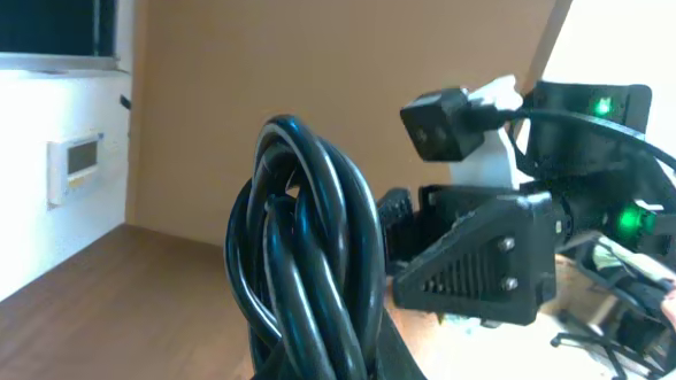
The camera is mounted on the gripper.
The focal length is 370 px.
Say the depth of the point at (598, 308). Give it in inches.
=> 96 in
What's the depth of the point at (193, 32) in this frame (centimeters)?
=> 81 cm
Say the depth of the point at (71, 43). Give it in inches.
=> 28 in
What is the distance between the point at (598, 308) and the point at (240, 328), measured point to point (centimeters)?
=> 265 cm
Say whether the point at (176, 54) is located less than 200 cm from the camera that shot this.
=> yes
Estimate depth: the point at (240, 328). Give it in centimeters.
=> 70 cm
